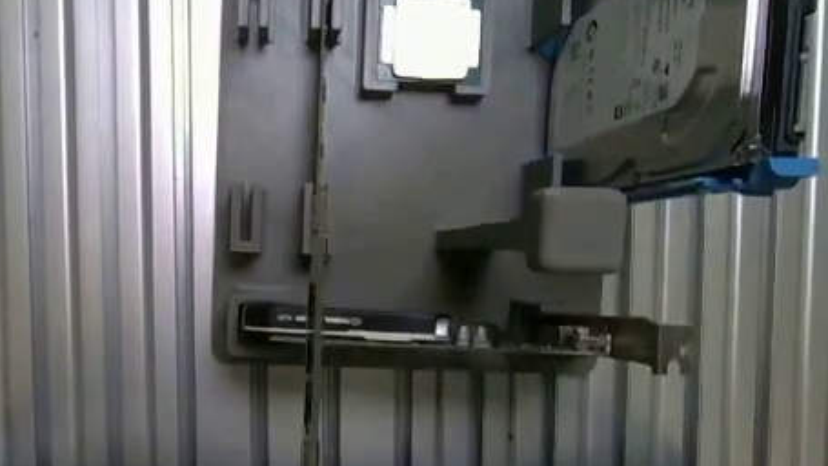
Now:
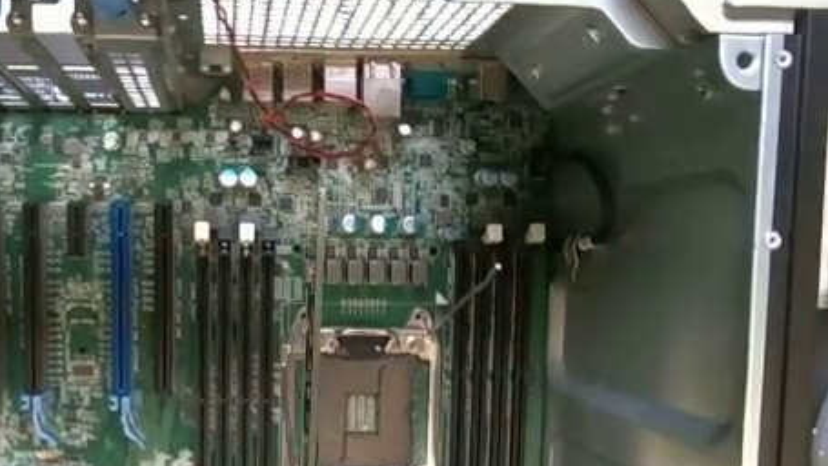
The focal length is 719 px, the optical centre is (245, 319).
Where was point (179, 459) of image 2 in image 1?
out of view
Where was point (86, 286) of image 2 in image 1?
out of view
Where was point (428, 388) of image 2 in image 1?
out of view
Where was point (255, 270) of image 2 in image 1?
out of view
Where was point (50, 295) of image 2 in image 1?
out of view
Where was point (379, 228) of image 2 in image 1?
out of view
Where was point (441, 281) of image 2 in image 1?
out of view
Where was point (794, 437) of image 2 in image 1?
out of view
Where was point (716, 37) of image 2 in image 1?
out of view
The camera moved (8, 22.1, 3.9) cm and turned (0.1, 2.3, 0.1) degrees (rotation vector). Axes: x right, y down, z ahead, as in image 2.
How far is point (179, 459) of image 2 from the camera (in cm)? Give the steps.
In image 1: out of view, so can't triangulate
Estimated depth: about 34.8 cm
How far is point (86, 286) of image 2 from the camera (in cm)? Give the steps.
In image 1: out of view, so can't triangulate
Estimated depth: about 34.2 cm
